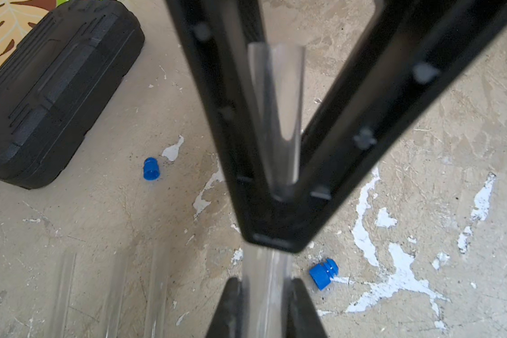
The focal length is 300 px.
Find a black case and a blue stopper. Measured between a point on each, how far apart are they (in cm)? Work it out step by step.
Black case: pixel (19, 127), depth ≈ 31.9 cm
Blue stopper: pixel (326, 270), depth ≈ 23.1 cm
Offset in the image plane ≈ 32.4 cm
Depth offset = 31.9 - 23.1 = 8.8 cm
Total distance = sqrt(offset in the image plane^2 + depth offset^2) = sqrt(32.4^2 + 8.8^2) = 33.6 cm
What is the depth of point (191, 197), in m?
0.303
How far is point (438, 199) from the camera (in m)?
0.247
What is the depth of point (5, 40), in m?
0.459
